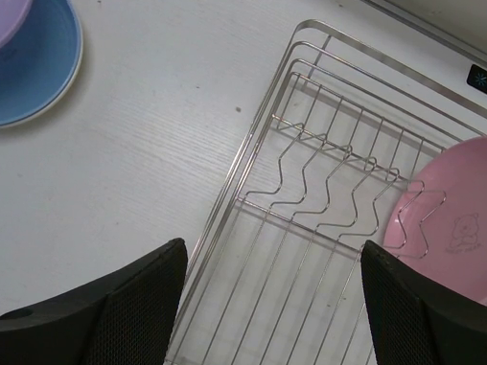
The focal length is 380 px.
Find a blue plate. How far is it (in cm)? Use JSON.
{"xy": [30, 74], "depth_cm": 40.7}
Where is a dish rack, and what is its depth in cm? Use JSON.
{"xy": [272, 352], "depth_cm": 44.1}
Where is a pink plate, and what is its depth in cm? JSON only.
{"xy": [485, 232], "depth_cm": 36.4}
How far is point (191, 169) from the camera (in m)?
0.445
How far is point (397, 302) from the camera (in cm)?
9.9
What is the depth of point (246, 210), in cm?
45.3
